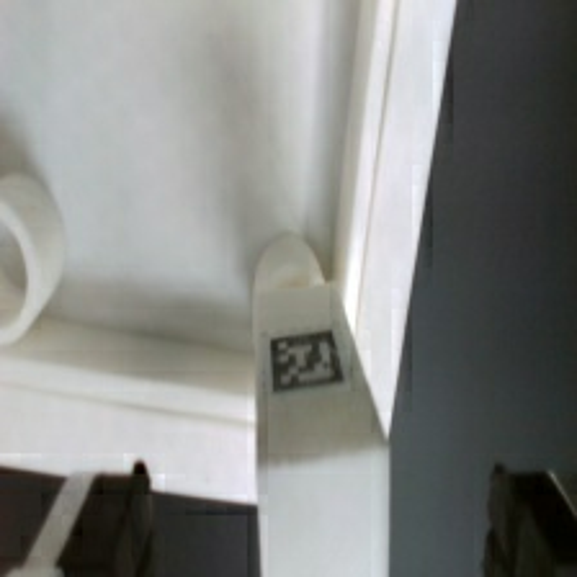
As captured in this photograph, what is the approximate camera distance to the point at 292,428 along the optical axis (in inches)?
4.08

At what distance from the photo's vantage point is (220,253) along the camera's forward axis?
0.583ft

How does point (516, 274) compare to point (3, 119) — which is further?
point (516, 274)

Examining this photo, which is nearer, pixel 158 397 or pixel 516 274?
pixel 158 397

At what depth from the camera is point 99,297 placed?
17.6 cm

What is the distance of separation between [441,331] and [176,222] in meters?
0.129

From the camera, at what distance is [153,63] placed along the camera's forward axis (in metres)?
0.159

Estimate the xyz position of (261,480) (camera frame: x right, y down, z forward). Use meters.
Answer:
(-0.007, 0.026, 0.096)

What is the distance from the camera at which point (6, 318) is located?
0.507 ft

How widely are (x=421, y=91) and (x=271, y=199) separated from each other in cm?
6.5

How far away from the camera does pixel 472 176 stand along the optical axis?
0.609 ft

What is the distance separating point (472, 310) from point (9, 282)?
206mm

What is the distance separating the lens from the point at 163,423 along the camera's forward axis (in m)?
0.163

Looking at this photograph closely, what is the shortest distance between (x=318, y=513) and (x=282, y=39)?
10.7 cm

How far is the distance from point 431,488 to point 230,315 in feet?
0.394

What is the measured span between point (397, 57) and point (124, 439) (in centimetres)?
13.2

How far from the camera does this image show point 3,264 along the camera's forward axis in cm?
16.4

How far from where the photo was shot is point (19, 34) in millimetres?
152

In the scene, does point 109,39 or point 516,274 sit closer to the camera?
point 109,39

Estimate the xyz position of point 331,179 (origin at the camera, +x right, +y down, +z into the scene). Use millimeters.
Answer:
(17, -26, 176)

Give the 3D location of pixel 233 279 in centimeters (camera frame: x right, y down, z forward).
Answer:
(-2.6, -0.1, 18.0)
